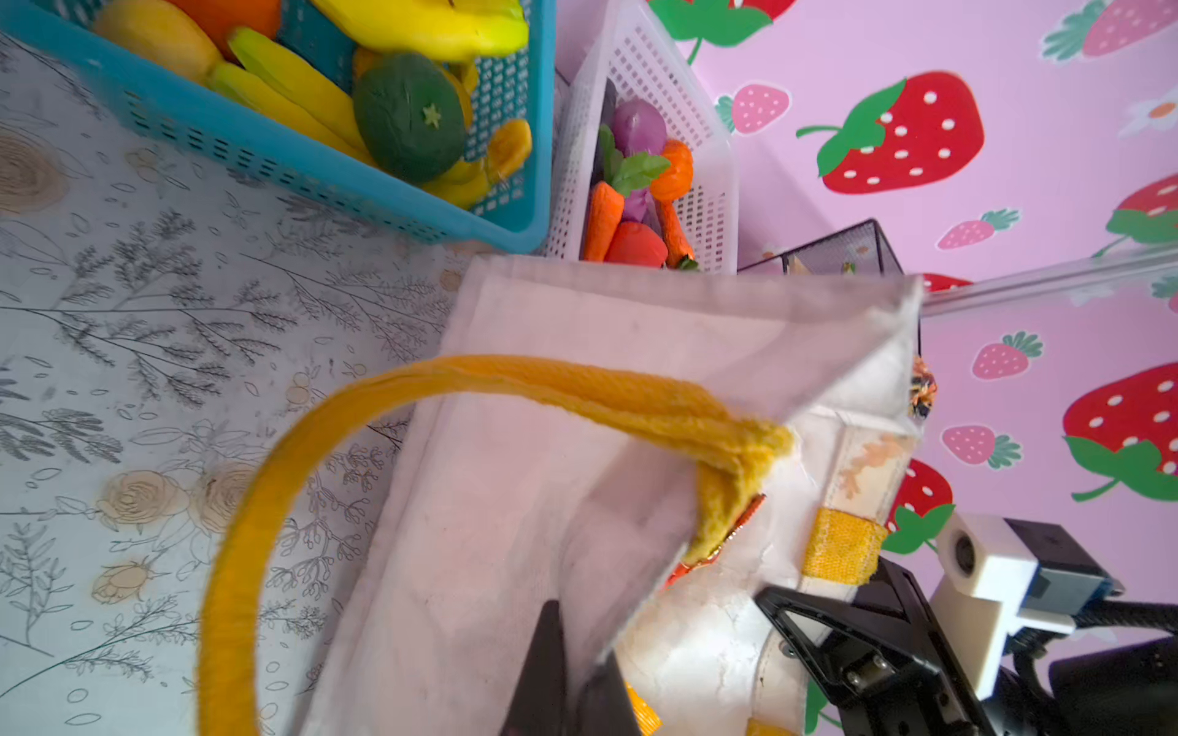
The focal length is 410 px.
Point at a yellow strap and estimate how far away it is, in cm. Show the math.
Location: (848, 538)
Endpoints: (810, 538), (877, 560)
Span in the image = sqrt((877 - 810)**2 + (560 - 538)**2) = 71 px
Physical span ~ 4.2 cm
Depth = focal length * physical span / span in the image = 410 * 4.2 / 71 = 24.3 cm
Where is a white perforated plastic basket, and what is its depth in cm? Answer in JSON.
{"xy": [635, 54], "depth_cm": 46.2}
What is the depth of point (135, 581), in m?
0.214
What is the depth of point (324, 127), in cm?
25.6
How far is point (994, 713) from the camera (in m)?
0.226
